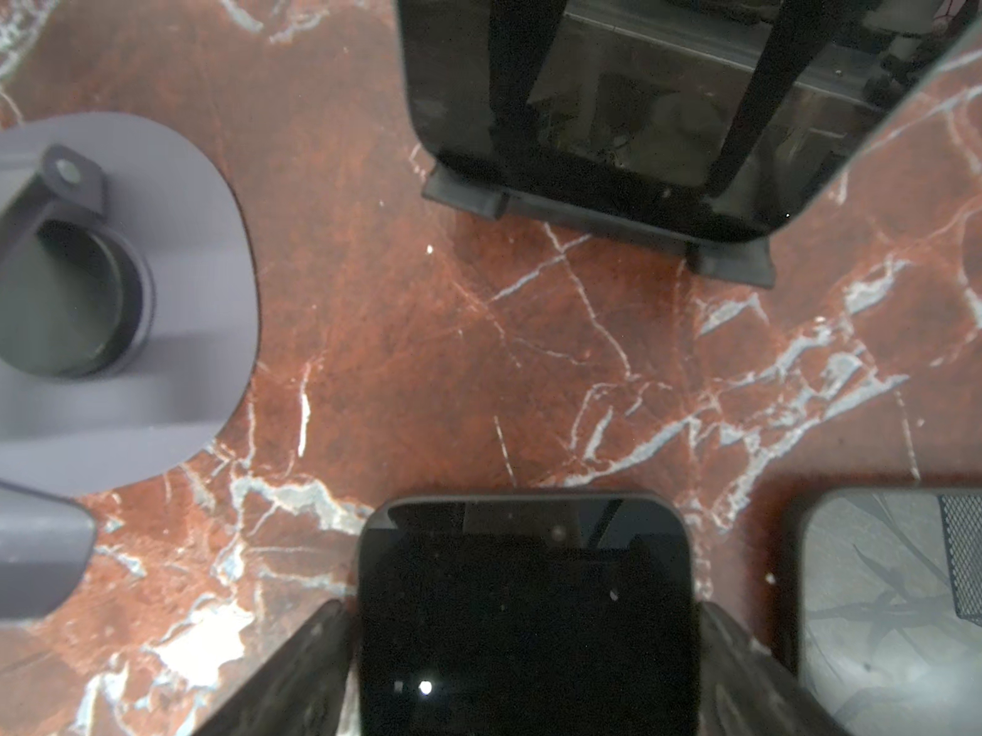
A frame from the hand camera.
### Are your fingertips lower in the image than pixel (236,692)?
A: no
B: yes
A: no

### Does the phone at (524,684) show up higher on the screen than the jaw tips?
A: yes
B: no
B: no

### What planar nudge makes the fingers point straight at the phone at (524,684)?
Right 0.3 centimeters; down 0.7 centimeters.

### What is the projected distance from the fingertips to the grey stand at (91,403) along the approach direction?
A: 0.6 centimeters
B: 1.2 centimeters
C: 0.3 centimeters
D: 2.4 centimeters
D: 2.4 centimeters

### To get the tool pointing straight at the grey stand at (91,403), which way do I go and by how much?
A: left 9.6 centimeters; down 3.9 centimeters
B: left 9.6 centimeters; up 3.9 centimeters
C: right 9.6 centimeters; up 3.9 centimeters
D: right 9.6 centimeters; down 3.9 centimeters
B: left 9.6 centimeters; up 3.9 centimeters

